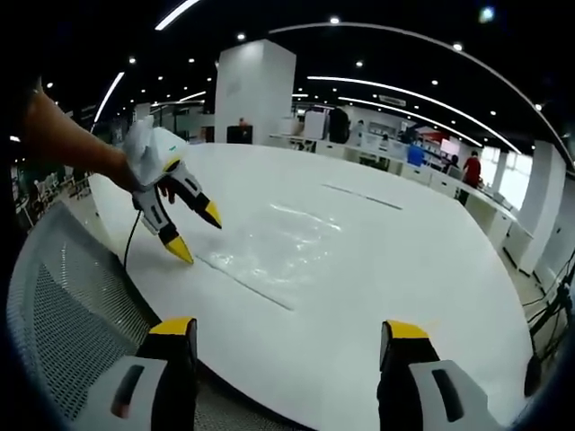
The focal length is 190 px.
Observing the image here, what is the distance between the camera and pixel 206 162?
0.825m

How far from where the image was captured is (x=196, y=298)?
0.682 feet

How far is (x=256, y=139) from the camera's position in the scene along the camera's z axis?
2.476 meters

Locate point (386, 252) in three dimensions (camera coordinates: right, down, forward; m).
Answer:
(0.188, 0.041, 0.325)

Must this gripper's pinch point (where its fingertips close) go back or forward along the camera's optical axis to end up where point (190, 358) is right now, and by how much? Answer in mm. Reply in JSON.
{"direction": "back", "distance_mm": 65}

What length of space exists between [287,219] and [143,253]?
0.295 metres

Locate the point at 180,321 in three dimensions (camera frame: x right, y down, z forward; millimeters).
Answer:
(-58, 49, 82)

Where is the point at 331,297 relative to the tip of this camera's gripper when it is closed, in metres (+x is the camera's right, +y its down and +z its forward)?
(0.046, 0.032, 0.105)

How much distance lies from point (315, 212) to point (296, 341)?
12.33 inches

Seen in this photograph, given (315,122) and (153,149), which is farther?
(315,122)

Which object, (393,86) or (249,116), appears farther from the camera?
(393,86)

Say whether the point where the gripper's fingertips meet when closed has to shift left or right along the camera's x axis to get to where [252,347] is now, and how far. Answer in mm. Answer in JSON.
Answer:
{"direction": "left", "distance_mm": 47}

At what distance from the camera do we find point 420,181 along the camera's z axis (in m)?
1.830

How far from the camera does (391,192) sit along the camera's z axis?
26.31 inches

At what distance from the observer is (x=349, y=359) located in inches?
6.20

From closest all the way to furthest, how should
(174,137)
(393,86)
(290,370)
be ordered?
(290,370) → (174,137) → (393,86)

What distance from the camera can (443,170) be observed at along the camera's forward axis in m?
2.979

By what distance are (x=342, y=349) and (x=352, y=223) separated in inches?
11.69

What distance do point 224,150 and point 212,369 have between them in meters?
1.280

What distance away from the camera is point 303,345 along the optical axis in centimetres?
17.3

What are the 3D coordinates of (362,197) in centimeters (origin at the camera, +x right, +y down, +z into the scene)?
(23.5, -10.5, 56.1)

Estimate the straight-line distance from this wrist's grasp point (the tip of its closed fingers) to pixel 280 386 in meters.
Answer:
0.090

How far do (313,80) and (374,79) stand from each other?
68.48 inches

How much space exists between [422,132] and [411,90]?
1.264 metres

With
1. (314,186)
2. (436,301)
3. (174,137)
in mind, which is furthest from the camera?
(314,186)

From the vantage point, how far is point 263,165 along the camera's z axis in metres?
0.803
